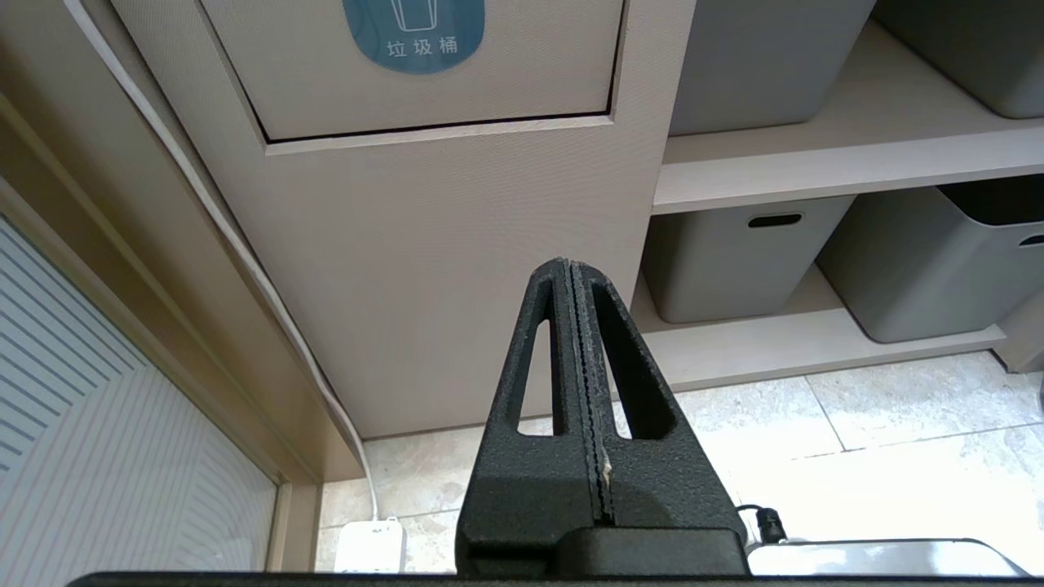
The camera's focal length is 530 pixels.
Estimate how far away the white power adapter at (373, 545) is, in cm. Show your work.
Real size ≈ 10.3 cm
Opposite edges: (337, 545), (404, 545)
Size in pixels = 404 − 337 = 67 px
Distance = focal length × real size / size in pixels = 530 × 10.3 / 67 = 81.5 cm
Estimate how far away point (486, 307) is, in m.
0.646
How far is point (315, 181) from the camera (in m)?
0.477
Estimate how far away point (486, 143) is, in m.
0.472
